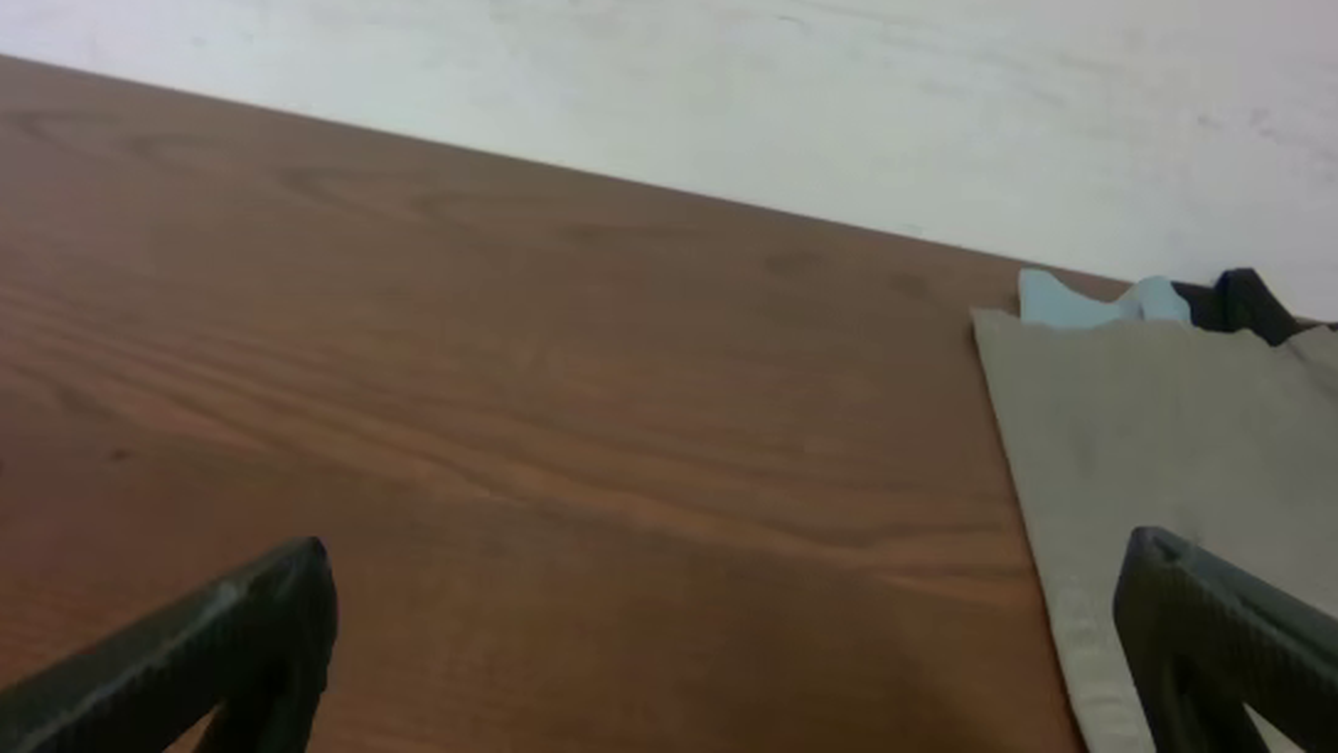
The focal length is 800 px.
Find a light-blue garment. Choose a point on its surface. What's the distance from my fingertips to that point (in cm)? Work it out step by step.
Where the fingertips would meet: at (716, 600), depth ≈ 9.5 cm
Light-blue garment: at (1056, 308), depth ≈ 53.3 cm
Ahead = object depth − fingertip depth = 53.3 − 9.5 = 43.8 cm
Right of the fingertips ≈ 22.6 cm
Down from the fingertips ≈ -3.4 cm
Distance = √(ahead² + right² + down²) = √(43.8² + 22.6² + (-3.4)²) = 49.4 cm
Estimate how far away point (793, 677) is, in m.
0.28
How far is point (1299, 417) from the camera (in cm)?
44.6
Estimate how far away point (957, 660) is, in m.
0.29
